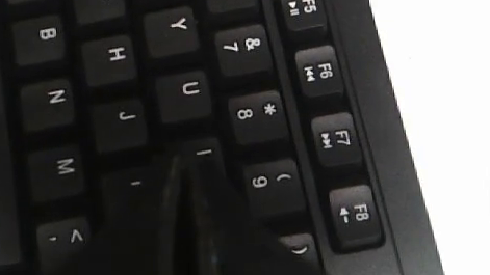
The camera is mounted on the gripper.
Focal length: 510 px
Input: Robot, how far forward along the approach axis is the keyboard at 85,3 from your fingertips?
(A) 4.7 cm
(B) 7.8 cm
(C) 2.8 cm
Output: A
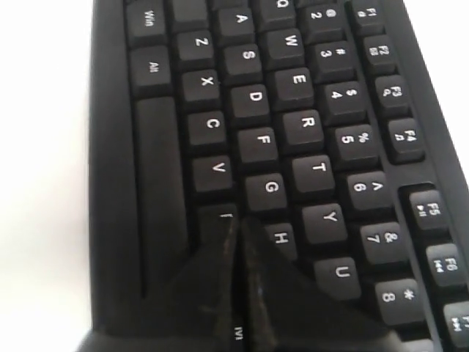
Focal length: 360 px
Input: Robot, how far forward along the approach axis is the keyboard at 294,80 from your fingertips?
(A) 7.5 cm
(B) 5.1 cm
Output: B
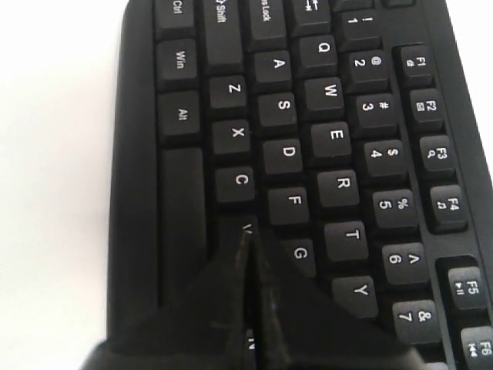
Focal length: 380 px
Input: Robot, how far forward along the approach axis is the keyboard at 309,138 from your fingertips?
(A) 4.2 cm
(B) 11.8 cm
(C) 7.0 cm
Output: A
